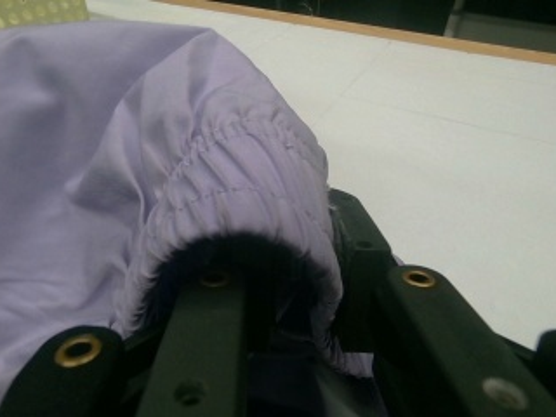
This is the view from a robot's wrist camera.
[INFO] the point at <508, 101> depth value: 319 millimetres
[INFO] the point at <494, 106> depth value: 312 millimetres
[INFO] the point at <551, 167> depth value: 251 millimetres
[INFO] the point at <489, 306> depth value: 173 millimetres
